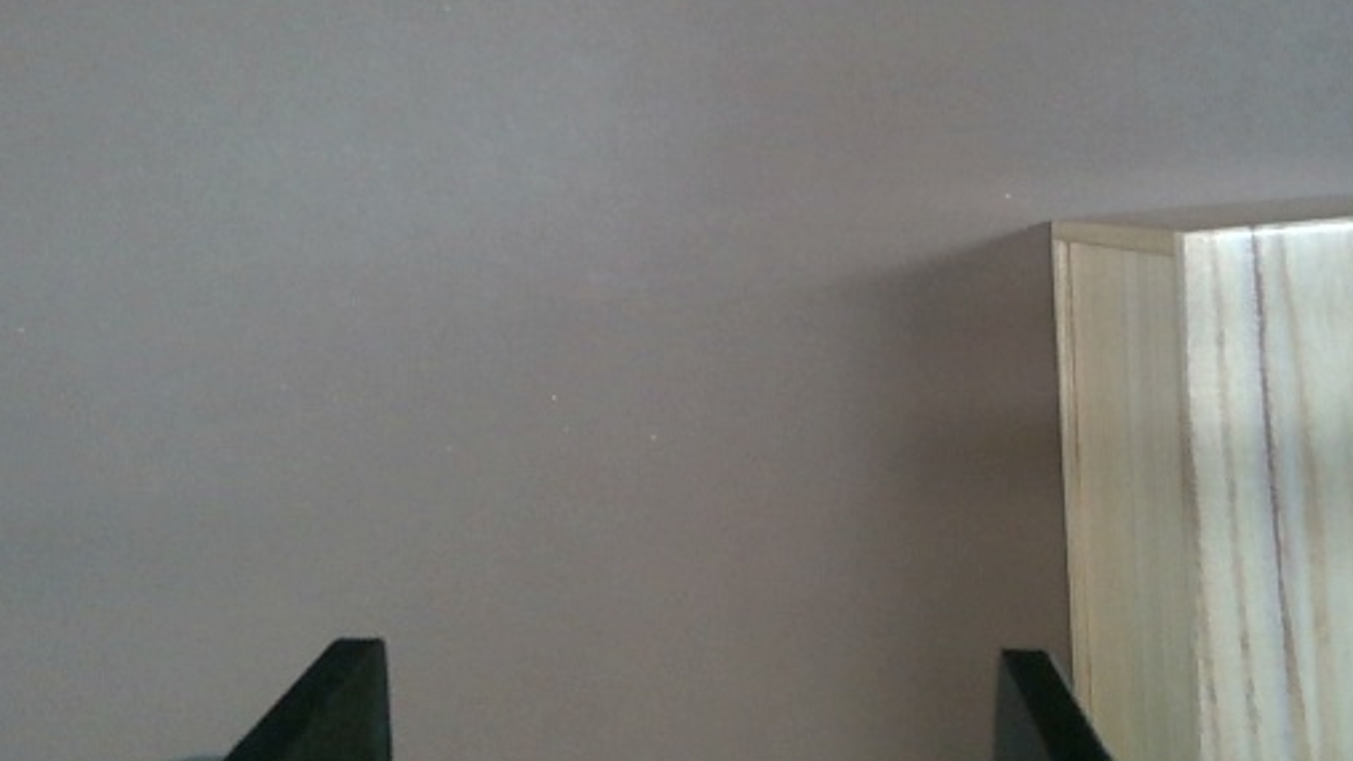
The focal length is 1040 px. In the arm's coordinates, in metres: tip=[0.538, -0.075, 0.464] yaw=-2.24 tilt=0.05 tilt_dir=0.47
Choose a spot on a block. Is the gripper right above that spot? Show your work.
Block: at (1332, 401)
Going straight down, the gripper lands at: (777, 366)
Offset right in the image ≈ 0.231 m
Offset up in the image ≈ 0.006 m, ignoring height (the point only appears below the landing spot because of the viewpoint)
Image right, in the arm's axes = (cos(yaw), sin(yaw)) = (cos(-2.24), sin(-2.24)) = (-0.620, -0.784)
Image up, in the arm's axes = (-sin(yaw), cos(yaw)) = (0.784, -0.620)
Move = offset right × image right + offset up × image up = 0.231 × (-0.620, -0.784) + 0.006 × (0.784, -0.620) = (-0.139, -0.185) m
Target = tip + move = (0.538, -0.075) + (-0.139, -0.185) = (0.399, -0.260) m
Length of the move = √((-0.139)² + (-0.185)²) = 0.231 m
Lined up (within 0.02 m)? 0.231 ≥ 0.02, so no
